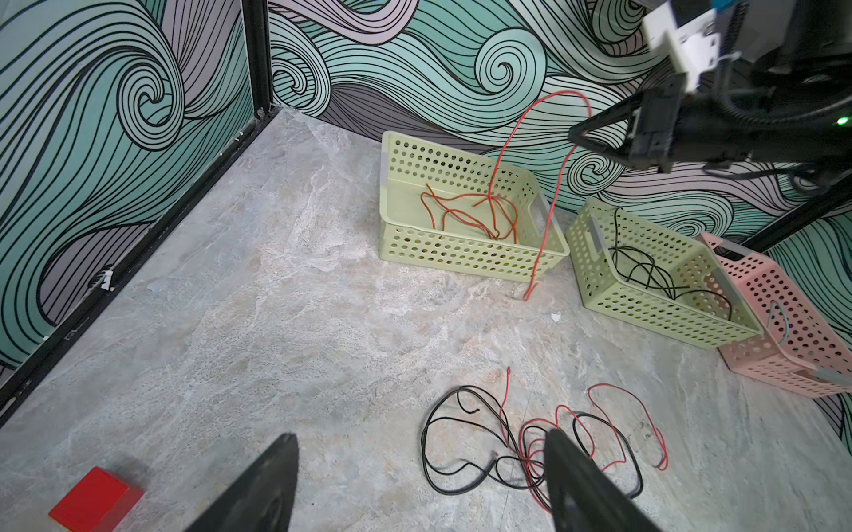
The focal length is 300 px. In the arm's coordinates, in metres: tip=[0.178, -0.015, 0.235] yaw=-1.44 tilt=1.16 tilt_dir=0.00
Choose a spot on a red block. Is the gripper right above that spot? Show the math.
Red block: at (96, 505)
Going straight down, the gripper lands at: (343, 504)
Offset right in the image: about -0.171 m
Offset up in the image: about -0.004 m
Image right, in the arm's axes = (cos(yaw), sin(yaw)) = (cos(-1.44), sin(-1.44)) = (0.130, -0.991)
Image up, in the arm's axes = (-sin(yaw), cos(yaw)) = (0.991, 0.130)
Move = offset right * image right + offset up * image up = -0.171 * (0.130, -0.991) + (-0.004) * (0.991, 0.130) = (-0.026, 0.169) m
Target = tip + move = (0.178, -0.015) + (-0.026, 0.169) = (0.152, 0.154) m
Length of the move = sqrt((-0.026)^2 + 0.169^2) = 0.171 m
Lined up (within 0.02 m)? 0.171 >= 0.02, so no
